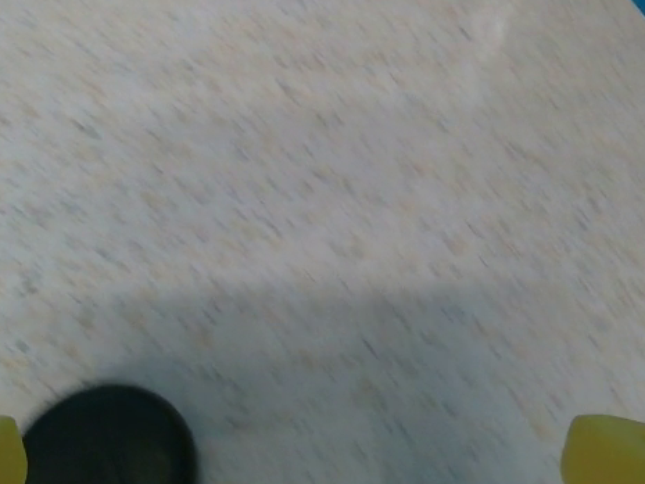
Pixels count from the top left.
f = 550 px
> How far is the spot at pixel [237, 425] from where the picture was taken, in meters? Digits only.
0.158
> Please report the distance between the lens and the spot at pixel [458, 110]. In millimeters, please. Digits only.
246
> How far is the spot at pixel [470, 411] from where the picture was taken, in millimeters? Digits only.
172
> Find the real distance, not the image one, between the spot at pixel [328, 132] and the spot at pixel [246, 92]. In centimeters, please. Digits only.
4.0
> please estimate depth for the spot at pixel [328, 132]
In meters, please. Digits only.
0.227
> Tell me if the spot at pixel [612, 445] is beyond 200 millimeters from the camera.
Nope
